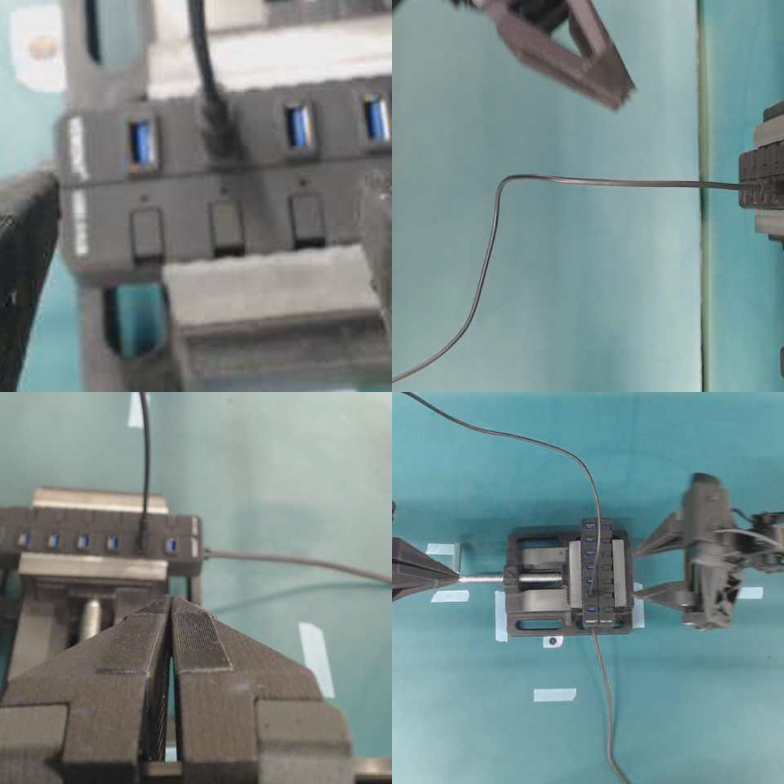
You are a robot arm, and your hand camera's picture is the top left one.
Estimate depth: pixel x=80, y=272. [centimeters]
28.0 cm from the camera.
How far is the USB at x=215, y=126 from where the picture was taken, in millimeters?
The depth is 278 mm.
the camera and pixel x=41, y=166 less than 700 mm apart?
Yes
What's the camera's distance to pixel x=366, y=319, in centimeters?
Pixel x=366, y=319 sits about 27.3 cm away.
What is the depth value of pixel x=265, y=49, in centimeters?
Approximately 29.7 cm.
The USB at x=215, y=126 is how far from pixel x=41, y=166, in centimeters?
Estimated: 9.0 cm.
